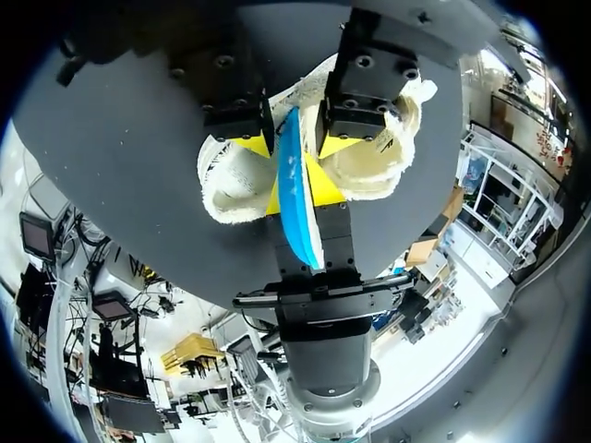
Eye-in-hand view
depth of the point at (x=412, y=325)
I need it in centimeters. 319.7cm
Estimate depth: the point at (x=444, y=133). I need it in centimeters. 29.1cm
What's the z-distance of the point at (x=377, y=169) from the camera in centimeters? 11.7cm
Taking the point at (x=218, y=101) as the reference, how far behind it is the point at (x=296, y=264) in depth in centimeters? 7.3cm
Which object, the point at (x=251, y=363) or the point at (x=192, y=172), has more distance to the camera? The point at (x=251, y=363)
